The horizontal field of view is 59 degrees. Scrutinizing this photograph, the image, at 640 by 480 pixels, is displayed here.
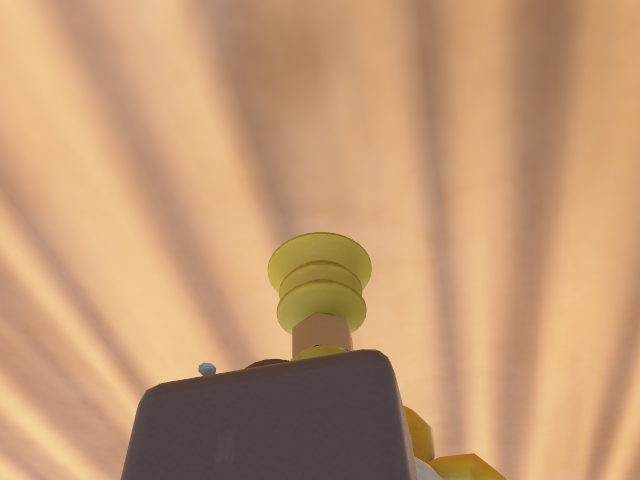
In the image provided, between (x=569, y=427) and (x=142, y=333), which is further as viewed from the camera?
(x=569, y=427)

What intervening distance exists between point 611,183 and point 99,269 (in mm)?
198

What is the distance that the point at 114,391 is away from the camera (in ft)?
0.926

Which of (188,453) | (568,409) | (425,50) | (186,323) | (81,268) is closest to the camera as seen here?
(188,453)

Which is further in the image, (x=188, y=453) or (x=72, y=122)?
(x=72, y=122)

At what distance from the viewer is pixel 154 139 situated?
0.186 m

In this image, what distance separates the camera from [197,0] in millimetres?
157

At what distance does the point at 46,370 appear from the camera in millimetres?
269

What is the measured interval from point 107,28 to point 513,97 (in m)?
0.125

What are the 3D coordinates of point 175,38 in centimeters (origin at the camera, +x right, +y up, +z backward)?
(-4.2, 5.9, -16.4)

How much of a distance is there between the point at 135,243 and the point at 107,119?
5.4 cm

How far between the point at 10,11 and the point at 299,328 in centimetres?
12.3

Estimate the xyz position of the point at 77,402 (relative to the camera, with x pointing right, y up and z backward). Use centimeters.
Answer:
(-12.4, -8.3, -28.8)

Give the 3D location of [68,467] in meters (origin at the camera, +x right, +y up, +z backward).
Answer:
(-0.148, -0.134, -0.333)

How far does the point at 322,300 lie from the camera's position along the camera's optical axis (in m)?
0.120

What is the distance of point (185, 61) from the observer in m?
0.169

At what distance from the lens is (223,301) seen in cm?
24.0

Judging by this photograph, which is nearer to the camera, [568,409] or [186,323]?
[186,323]

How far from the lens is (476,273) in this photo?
9.22 inches

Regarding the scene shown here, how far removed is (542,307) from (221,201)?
0.488 feet

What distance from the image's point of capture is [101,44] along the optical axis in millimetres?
165

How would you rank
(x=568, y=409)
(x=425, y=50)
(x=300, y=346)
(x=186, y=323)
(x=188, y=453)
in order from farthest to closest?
1. (x=568, y=409)
2. (x=186, y=323)
3. (x=425, y=50)
4. (x=300, y=346)
5. (x=188, y=453)

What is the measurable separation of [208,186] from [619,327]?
0.198 meters
